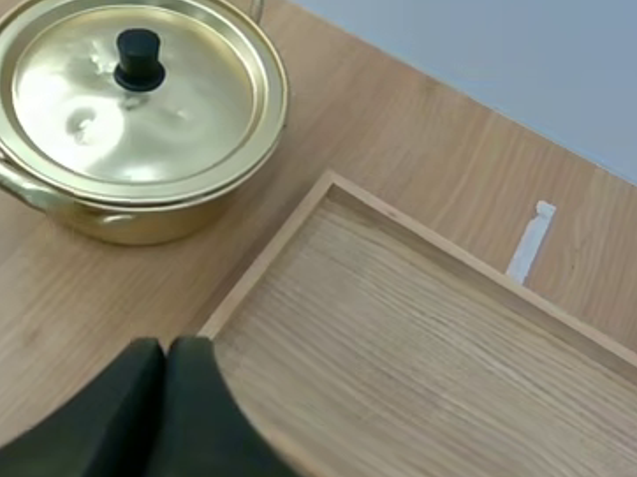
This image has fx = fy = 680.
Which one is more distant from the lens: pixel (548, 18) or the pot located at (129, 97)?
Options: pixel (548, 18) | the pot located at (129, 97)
pixel (548, 18)
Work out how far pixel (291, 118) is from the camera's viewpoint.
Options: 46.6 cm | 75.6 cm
46.6 cm
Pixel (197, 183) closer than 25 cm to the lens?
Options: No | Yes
No
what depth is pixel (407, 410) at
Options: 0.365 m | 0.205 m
0.365 m
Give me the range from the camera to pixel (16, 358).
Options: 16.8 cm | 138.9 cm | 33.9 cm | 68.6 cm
33.9 cm
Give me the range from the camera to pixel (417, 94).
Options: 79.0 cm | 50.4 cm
50.4 cm
